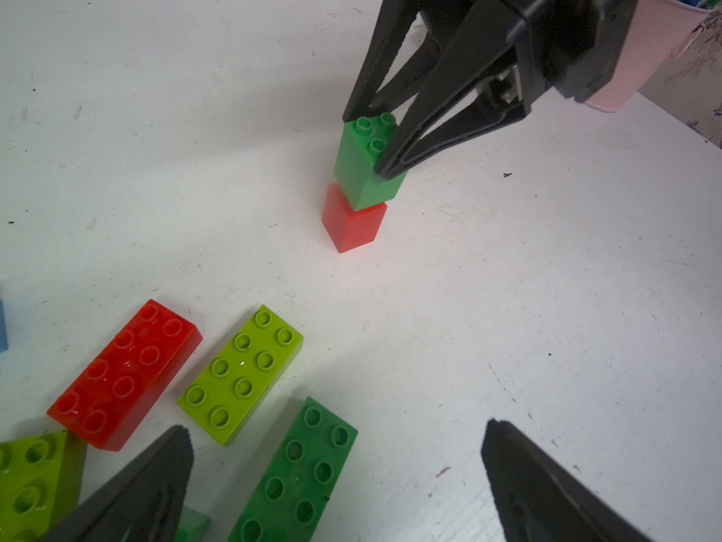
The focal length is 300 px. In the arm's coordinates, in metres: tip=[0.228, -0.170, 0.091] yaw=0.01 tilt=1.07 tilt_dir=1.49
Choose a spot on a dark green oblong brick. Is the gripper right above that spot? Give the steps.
Dark green oblong brick: at (298, 473)
Where the gripper would land: (322, 455)
Offset right in the picture ~ -0.011 m
Offset up in the picture ~ -0.007 m
Picture right, in the arm's axes = (cos(yaw), sin(yaw)) = (cos(0.01), sin(0.01)) = (1.000, 0.010)
Picture up, in the arm's axes = (-sin(yaw), cos(yaw)) = (-0.010, 1.000)
Move = offset right * picture right + offset up * picture up = -0.011 * (1.000, 0.010) + (-0.007) * (-0.010, 1.000) = (-0.011, -0.007) m
Goal = tip + move = (0.228, -0.170) + (-0.011, -0.007) = (0.217, -0.177) m
Distance to move = sqrt((-0.011)**2 + (-0.007)**2) = 0.013 m
Lined up (within 0.02 m)? 0.013 < 0.02, so yes
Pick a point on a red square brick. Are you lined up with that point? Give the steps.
Red square brick: at (352, 221)
Where the gripper would land: (322, 455)
Offset right in the picture ~ 0.014 m
Offset up in the picture ~ 0.127 m
Picture right, in the arm's axes = (cos(yaw), sin(yaw)) = (cos(0.01), sin(0.01)) = (1.000, 0.010)
Picture up, in the arm's axes = (-sin(yaw), cos(yaw)) = (-0.010, 1.000)
Move = offset right * picture right + offset up * picture up = 0.014 * (1.000, 0.010) + 0.127 * (-0.010, 1.000) = (0.013, 0.127) m
Goal = tip + move = (0.228, -0.170) + (0.013, 0.127) = (0.241, -0.043) m
Distance to move = sqrt(0.013**2 + 0.127**2) = 0.128 m
Lined up (within 0.02 m)? 0.128 >= 0.02, so no
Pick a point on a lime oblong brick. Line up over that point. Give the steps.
Lime oblong brick: at (242, 372)
Where the gripper would land: (322, 455)
Offset right in the picture ~ -0.044 m
Offset up in the picture ~ 0.035 m
Picture right, in the arm's axes = (cos(yaw), sin(yaw)) = (cos(0.01), sin(0.01)) = (1.000, 0.010)
Picture up, in the arm's axes = (-sin(yaw), cos(yaw)) = (-0.010, 1.000)
Move = offset right * picture right + offset up * picture up = -0.044 * (1.000, 0.010) + 0.035 * (-0.010, 1.000) = (-0.044, 0.035) m
Goal = tip + move = (0.228, -0.170) + (-0.044, 0.035) = (0.184, -0.135) m
Distance to move = sqrt((-0.044)**2 + 0.035**2) = 0.056 m
Lined up before the move (within 0.02 m)? 0.056 >= 0.02, so no
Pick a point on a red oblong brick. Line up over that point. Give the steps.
Red oblong brick: at (126, 376)
Where the gripper would land: (322, 455)
Offset right in the picture ~ -0.097 m
Offset up in the picture ~ 0.030 m
Picture right, in the arm's axes = (cos(yaw), sin(yaw)) = (cos(0.01), sin(0.01)) = (1.000, 0.010)
Picture up, in the arm's axes = (-sin(yaw), cos(yaw)) = (-0.010, 1.000)
Move = offset right * picture right + offset up * picture up = -0.097 * (1.000, 0.010) + 0.030 * (-0.010, 1.000) = (-0.097, 0.029) m
Goal = tip + move = (0.228, -0.170) + (-0.097, 0.029) = (0.131, -0.141) m
Distance to move = sqrt((-0.097)**2 + 0.029**2) = 0.101 m
Lined up before the move (within 0.02 m)? 0.101 >= 0.02, so no
